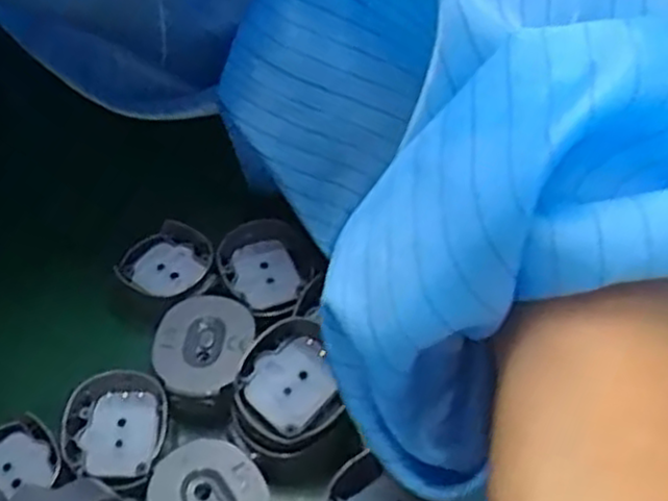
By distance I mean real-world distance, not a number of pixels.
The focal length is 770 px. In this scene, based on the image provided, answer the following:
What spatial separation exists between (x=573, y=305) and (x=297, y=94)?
0.09m

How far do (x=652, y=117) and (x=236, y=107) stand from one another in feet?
0.34

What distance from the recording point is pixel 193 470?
0.17 meters

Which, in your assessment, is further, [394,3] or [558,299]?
[394,3]

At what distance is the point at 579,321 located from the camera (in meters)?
0.10

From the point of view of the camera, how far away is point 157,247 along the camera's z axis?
215mm

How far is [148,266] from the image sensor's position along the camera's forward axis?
0.21 metres

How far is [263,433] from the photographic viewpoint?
17.0 cm

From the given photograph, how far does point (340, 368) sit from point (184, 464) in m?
0.06

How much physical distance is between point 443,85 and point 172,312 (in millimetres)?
98

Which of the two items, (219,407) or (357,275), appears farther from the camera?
(219,407)

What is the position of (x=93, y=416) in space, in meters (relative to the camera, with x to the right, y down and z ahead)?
(-0.059, 0.040, 0.183)

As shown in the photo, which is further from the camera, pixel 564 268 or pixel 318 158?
pixel 318 158

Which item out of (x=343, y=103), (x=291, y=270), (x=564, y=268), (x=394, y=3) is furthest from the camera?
(x=291, y=270)

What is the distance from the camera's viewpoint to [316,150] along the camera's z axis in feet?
0.59

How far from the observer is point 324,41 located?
0.547 ft

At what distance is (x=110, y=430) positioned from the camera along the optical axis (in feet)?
0.59

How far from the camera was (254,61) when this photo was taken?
17.6 cm

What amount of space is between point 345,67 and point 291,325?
5.9 cm

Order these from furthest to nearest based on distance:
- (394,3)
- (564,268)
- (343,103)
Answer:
1. (343,103)
2. (394,3)
3. (564,268)

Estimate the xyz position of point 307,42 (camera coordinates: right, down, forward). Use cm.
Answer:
(-0.6, -4.5, 16.8)

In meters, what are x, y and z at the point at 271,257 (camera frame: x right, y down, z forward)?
(-0.017, 0.002, 0.212)
